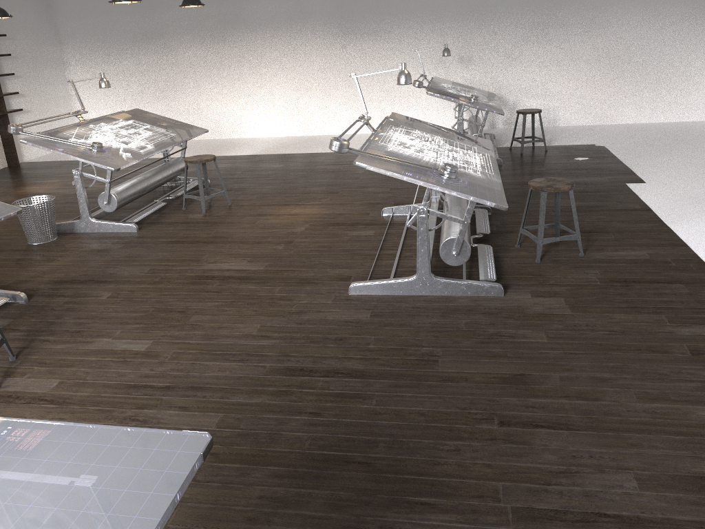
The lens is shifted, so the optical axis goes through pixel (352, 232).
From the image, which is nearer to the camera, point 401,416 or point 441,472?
point 441,472

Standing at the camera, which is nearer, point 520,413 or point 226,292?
point 520,413

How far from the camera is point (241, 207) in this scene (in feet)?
20.2

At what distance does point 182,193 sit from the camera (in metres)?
6.58

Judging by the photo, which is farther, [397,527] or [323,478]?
[323,478]

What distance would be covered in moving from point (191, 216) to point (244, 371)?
10.2 feet

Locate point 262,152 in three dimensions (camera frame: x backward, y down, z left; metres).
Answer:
(-9.01, -1.18, 1.33)

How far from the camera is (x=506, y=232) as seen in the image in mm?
4920

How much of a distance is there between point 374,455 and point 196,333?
1541 mm

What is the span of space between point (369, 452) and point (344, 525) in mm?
392

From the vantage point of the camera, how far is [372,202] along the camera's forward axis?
601 centimetres

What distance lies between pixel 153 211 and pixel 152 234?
811 mm

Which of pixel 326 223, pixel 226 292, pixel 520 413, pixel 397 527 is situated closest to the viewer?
pixel 397 527

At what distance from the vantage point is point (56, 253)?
16.9ft

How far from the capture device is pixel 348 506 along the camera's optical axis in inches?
86.6

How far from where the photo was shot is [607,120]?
934 cm

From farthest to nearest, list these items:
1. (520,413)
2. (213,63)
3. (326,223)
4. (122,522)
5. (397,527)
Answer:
(213,63), (326,223), (520,413), (397,527), (122,522)

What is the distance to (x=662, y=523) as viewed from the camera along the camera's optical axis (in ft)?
6.68

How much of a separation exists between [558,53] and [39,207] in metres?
7.40

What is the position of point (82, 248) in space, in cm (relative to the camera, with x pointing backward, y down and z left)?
(-524, 13, 231)

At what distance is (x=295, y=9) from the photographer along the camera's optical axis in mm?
9595

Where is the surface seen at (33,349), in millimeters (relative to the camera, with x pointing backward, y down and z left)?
(-3518, 674, 1841)

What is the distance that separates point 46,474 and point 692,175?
255 inches
